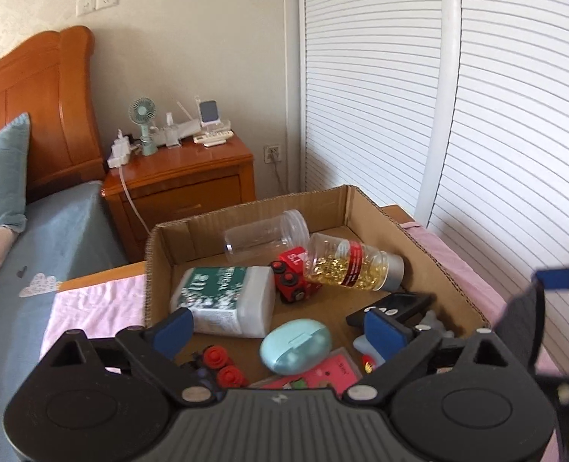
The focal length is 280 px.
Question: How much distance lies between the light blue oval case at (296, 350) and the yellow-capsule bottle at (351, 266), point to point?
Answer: approximately 3.5 inches

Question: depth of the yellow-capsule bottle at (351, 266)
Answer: approximately 9.6 inches

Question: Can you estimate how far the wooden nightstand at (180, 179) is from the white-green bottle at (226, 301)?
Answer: approximately 25.7 inches

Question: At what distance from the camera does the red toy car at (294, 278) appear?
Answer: approximately 10.5 inches

